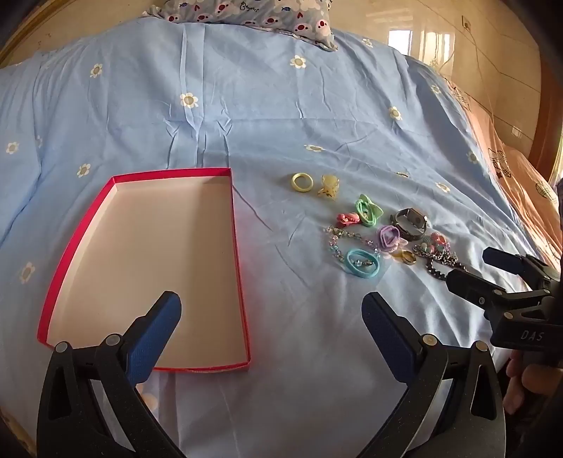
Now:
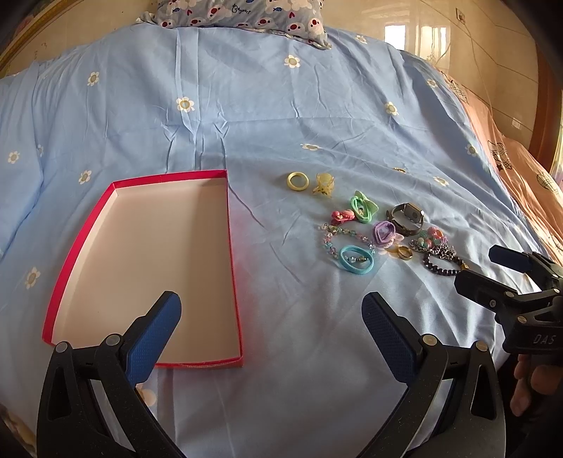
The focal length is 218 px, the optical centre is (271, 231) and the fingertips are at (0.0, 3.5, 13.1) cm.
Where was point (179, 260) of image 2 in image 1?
[183, 260]
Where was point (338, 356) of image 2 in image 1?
[345, 360]
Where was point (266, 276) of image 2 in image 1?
[272, 278]
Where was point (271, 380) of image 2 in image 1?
[278, 385]
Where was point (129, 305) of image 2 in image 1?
[129, 305]
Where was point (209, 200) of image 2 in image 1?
[211, 198]
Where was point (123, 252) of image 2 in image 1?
[123, 249]
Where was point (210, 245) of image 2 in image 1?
[214, 245]
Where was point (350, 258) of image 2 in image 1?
[356, 262]
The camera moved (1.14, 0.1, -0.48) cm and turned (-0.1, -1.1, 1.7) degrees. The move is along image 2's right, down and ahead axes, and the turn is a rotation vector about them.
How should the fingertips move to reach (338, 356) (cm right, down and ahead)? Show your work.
In image 1: (345, 360)
Lens distortion: too large to triangulate
Depth ≈ 15.3 cm
Right of the camera ≈ 5.6 cm
Down from the camera ≈ 10.3 cm
Offset = (right, down, depth) − fingertips = (5.6, 10.3, 15.3) − (0.0, 3.5, 13.1) = (5.6, 6.8, 2.2) cm
Is that point where the fingertips would close? no
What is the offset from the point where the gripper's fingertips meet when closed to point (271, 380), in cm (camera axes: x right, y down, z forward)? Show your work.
In image 1: (278, 385)
Lens distortion: too large to triangulate
Depth ≈ 14.2 cm
Right of the camera ≈ 0.0 cm
Down from the camera ≈ 11.7 cm
Offset = (right, down, depth) − fingertips = (0.0, 11.7, 14.2) − (0.0, 3.5, 13.1) = (0.0, 8.2, 1.1) cm
Is that point where the fingertips would close? no
